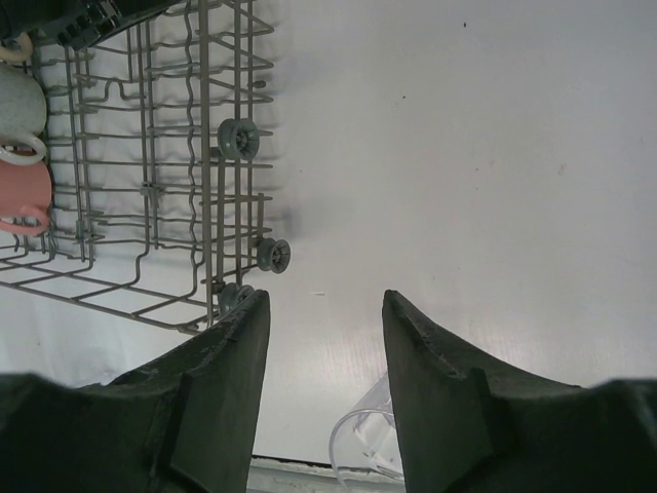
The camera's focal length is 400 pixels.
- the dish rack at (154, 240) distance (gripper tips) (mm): 353
